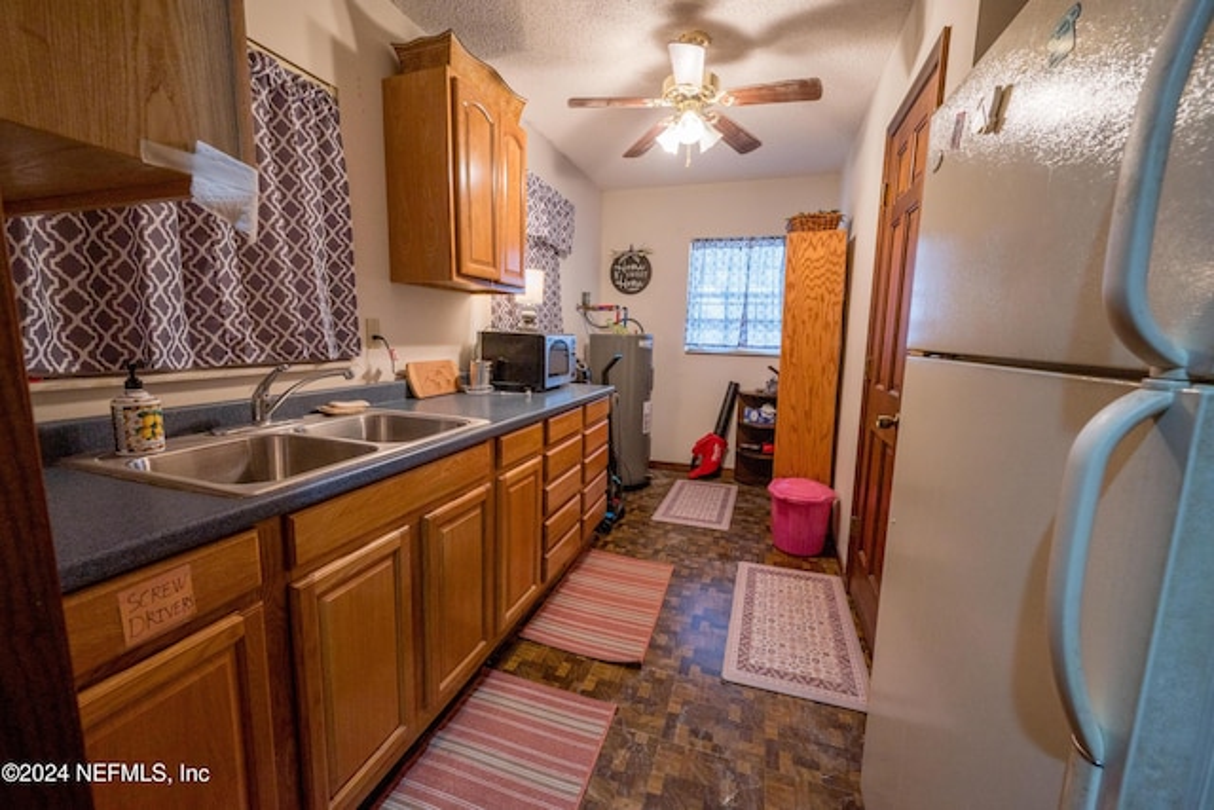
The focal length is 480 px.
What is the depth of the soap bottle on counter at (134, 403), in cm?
108.7
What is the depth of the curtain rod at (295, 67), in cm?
153.9
